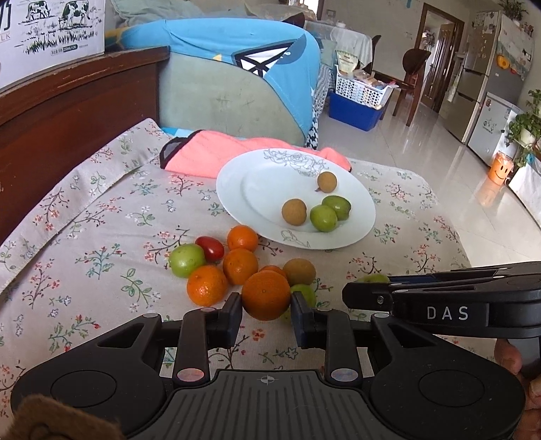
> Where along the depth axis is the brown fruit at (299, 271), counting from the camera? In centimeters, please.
22
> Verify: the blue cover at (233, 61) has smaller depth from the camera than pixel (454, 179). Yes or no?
Yes
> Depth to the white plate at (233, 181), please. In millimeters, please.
329
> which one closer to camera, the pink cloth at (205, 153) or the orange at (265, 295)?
orange
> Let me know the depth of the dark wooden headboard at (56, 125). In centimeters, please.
24
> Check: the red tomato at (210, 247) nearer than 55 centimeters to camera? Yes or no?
Yes
